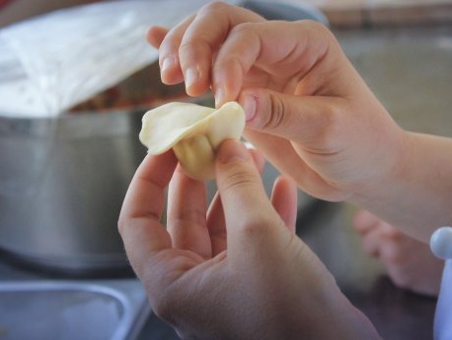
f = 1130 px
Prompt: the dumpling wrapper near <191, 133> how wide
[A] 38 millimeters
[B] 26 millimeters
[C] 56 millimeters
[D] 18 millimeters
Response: [C] 56 millimeters

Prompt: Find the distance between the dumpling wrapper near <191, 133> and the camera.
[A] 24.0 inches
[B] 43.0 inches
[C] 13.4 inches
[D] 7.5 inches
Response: [A] 24.0 inches

